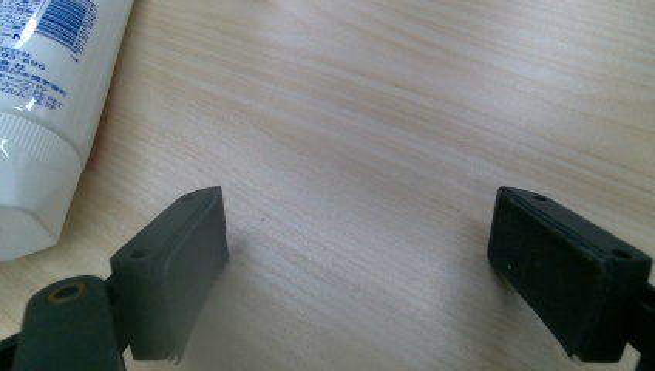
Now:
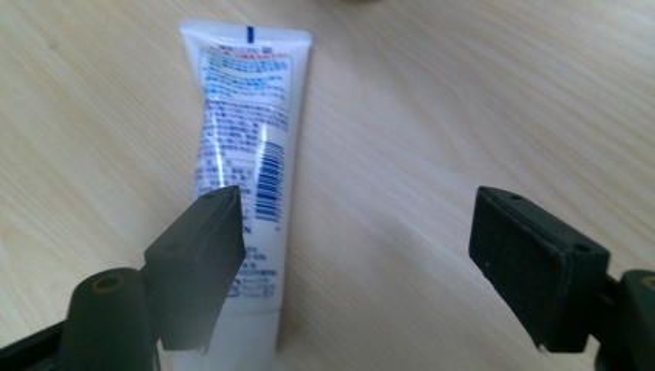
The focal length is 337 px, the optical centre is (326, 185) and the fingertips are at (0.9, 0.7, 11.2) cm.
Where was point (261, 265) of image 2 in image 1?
[35, 71]
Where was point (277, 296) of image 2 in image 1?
[62, 118]
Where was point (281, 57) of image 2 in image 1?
out of view
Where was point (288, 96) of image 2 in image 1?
out of view
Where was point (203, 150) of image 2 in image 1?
out of view
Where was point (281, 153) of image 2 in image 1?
[92, 7]
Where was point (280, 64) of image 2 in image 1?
out of view
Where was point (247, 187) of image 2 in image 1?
[31, 10]
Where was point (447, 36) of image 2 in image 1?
out of view
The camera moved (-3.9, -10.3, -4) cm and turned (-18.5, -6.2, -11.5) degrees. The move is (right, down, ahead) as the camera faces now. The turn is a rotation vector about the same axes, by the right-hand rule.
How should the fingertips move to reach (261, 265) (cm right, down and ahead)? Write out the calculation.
In image 1: (35, 71)
Lens distortion: small
With the camera's turn undone = (35, 71) rotated by (18.5, 6.2, 11.5) degrees = (84, -116)
Disparity in y = -116 − 265 = -381 px
Pixels from centre = -116 − 185 = -301 px
Depth = (focal length × move down − pixels from centre × move ahead) / disparity = (337 × (-10.3) − (-301) × (-4)) / (-381) = (-3471.1 − 1204) / (-381) = -4675.1 / (-381) = 12.3 cm
Right of the camera = (x − centre x) × depth / focal length = (261 − 326) × 12.3 / 337 = -2.4 cm
Down from the camera = (y − centre y) × depth / focal length = (265 − 185) × 12.3 / 337 = 2.9 cm
From the fingertips = (right, down, depth) − fingertips = (-2.4, 2.9, 12.3) − (0.9, 0.7, 11.2) = (-3.3, 2.2, 1.1) cm
Would closing now pinch that exact spot? no
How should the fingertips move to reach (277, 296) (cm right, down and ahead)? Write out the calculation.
In image 1: (62, 118)
Lens distortion: small
With the camera's turn undone = (62, 118) rotated by (18.5, 6.2, 11.5) degrees = (113, -51)
Disparity in y = -51 − 296 = -347 px
Pixels from centre = -51 − 185 = -236 px
Depth = (focal length × move down − pixels from centre × move ahead) / disparity = (337 × (-10.3) − (-236) × (-4)) / (-347) = (-3471.1 − 944) / (-347) = -4415.1 / (-347) = 12.7 cm
Right of the camera = (x − centre x) × depth / focal length = (277 − 326) × 12.7 / 337 = -1.8 cm
Down from the camera = (y − centre y) × depth / focal length = (296 − 185) × 12.7 / 337 = 4.2 cm
From the fingertips = (right, down, depth) − fingertips = (-1.8, 4.2, 12.7) − (0.9, 0.7, 11.2) = (-2.7, 3.5, 1.5) cm
Would closing now pinch that exact spot? no
